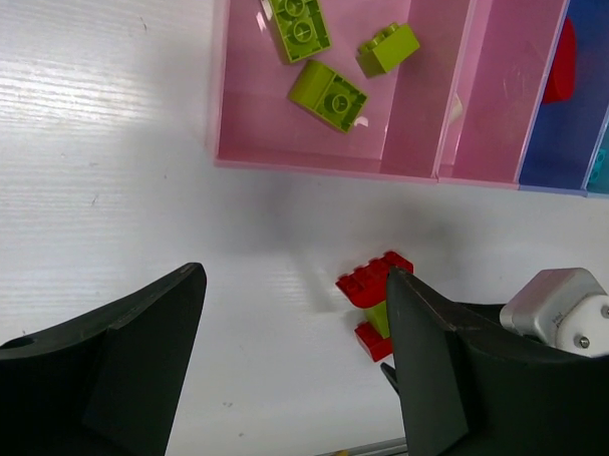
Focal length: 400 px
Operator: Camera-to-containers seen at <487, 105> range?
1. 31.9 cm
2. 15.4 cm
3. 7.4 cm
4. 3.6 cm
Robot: 1
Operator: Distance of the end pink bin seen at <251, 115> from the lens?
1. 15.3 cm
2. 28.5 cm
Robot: 2
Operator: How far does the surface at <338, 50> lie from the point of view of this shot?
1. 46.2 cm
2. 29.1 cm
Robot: 2
